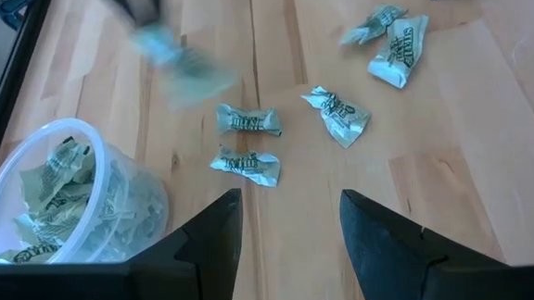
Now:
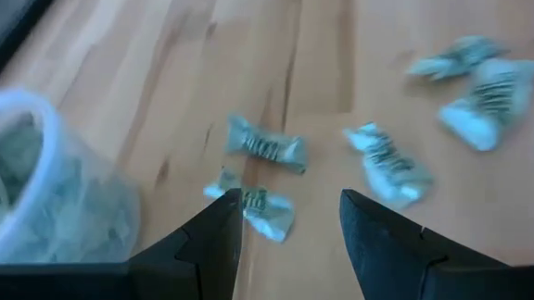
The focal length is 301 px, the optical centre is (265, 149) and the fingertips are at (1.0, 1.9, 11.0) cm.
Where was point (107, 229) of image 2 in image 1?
[146, 207]
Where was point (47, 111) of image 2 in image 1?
[88, 129]
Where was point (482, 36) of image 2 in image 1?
[388, 3]
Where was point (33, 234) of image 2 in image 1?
[100, 220]
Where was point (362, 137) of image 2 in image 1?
[315, 98]
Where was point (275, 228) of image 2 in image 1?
[268, 177]
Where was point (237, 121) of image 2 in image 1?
[223, 109]
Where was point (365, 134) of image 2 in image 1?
[317, 95]
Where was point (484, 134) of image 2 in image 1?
[399, 76]
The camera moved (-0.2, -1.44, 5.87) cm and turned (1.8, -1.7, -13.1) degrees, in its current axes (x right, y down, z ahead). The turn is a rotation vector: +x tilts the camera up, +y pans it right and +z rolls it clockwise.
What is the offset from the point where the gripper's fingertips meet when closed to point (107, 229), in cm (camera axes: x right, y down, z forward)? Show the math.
In image 1: (146, 207)
Lens distortion: small
Corrected for the turn = (146, 207) rotated by (-1.8, 1.7, 13.1) degrees = (145, 189)
Parallax in y = 189 − 229 = -40 px
Pixels from centre = 189 − 149 = 40 px
Depth = (focal length × move down − pixels from centre × move ahead) ÷ parallax = (301 × (-1.44) − 40 × 5.87) ÷ (-40) = (-433.44 − 234.8) ÷ (-40) = -668.24 ÷ (-40) = 16.7 cm
Right of the camera = (x − centre x) × depth ÷ focal length = (107 − 265) × 16.7 ÷ 301 = -8.8 cm
Down from the camera = (y − centre y) × depth ÷ focal length = (229 − 149) × 16.7 ÷ 301 = 4.4 cm
From the fingertips = (right, down, depth) − fingertips = (-8.8, 4.4, 16.7) − (1.0, 1.9, 11.0) = (-9.8, 2.5, 5.7) cm
Between the fingers? no
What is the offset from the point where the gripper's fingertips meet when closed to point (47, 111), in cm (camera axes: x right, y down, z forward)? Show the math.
In image 1: (88, 129)
Lens distortion: small
Corrected for the turn = (88, 129) rotated by (-1.8, 1.7, 13.1) degrees = (108, 101)
Parallax in x = 108 − 47 = 61 px
Pixels from centre = 108 − 265 = -157 px
Depth = (focal length × move right − pixels from centre × move ahead) ÷ parallax = (301 × (-0.2) − (-157) × 5.87) ÷ 61 = (-60.2 − (-921.59)) ÷ 61 = 861.39 ÷ 61 = 14.1 cm
Right of the camera = (x − centre x) × depth ÷ focal length = (47 − 265) × 14.1 ÷ 301 = -10.2 cm
Down from the camera = (y − centre y) × depth ÷ focal length = (111 − 149) × 14.1 ÷ 301 = -1.8 cm
From the fingertips = (right, down, depth) − fingertips = (-10.2, -1.8, 14.1) − (1.0, 1.9, 11.0) = (-11.2, -3.7, 3.1) cm
Between the fingers? no
